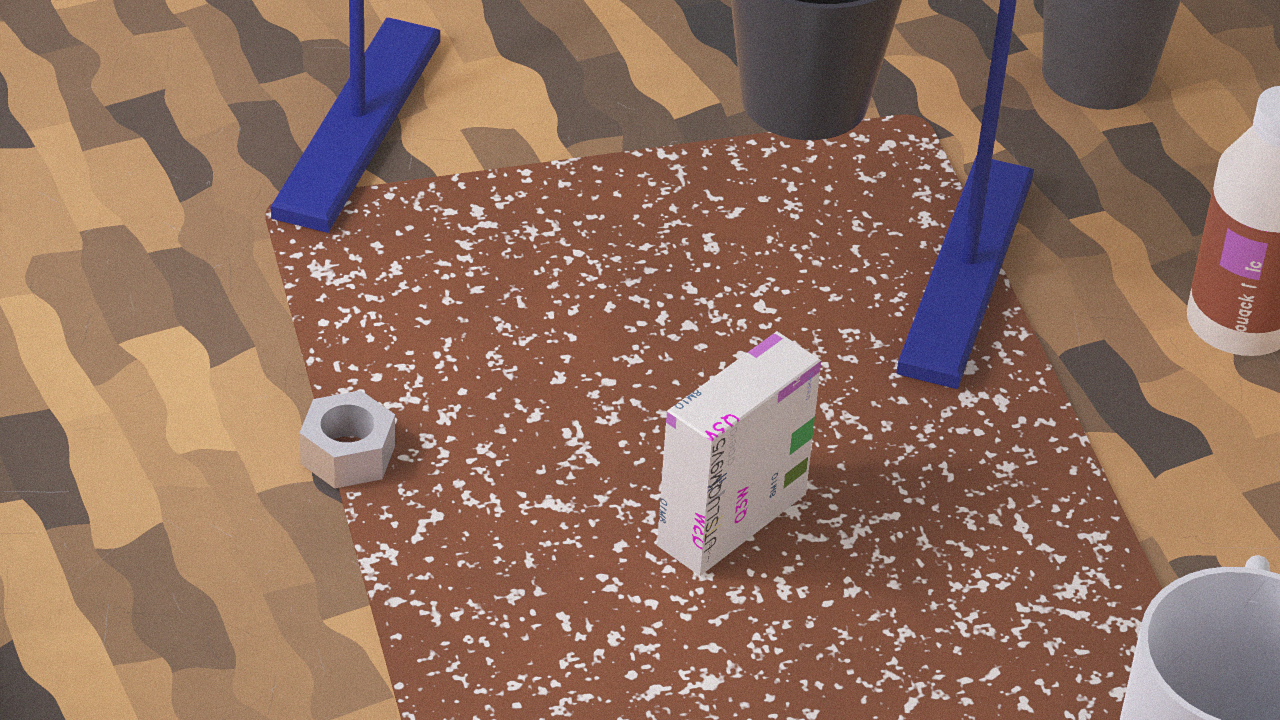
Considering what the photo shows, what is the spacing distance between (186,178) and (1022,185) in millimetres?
416

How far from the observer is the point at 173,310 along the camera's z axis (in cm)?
159.4

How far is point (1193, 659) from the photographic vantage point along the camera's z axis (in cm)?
139.4

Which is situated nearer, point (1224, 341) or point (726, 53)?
point (1224, 341)

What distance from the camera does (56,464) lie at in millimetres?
1517

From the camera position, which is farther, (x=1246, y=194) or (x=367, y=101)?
(x=367, y=101)

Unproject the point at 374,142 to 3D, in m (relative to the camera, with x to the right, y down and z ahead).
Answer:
(-0.133, -0.109, 1.672)

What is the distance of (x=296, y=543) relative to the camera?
4.883 feet

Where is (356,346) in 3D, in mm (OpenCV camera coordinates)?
(-134, -6, 1579)

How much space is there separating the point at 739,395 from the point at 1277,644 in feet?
0.82

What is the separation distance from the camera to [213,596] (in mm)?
1463

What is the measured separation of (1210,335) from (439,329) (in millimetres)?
370

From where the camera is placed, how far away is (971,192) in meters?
1.60

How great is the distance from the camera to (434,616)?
1.46m

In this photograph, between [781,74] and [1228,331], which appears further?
[1228,331]

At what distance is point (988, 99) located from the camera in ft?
5.10

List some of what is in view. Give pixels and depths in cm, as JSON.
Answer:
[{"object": "box", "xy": [737, 452], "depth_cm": 144.7}]

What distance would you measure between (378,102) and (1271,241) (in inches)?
17.85
